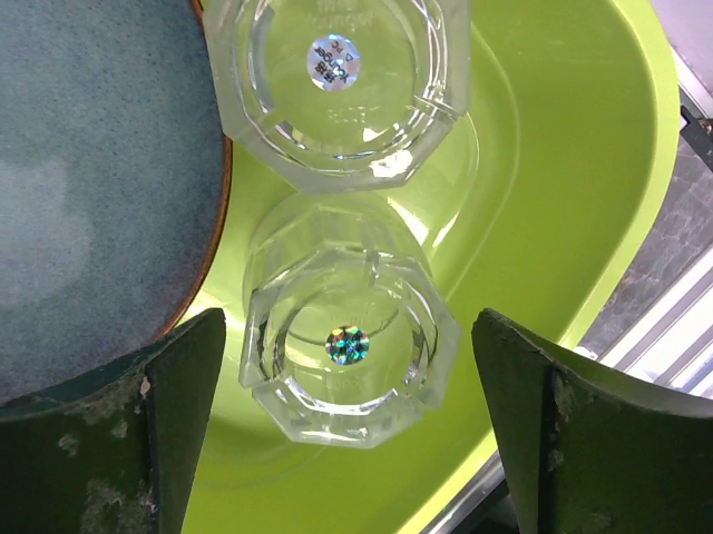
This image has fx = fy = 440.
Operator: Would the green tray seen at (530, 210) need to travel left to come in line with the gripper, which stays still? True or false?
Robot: True.
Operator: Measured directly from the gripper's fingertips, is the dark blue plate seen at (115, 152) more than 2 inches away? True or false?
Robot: True.
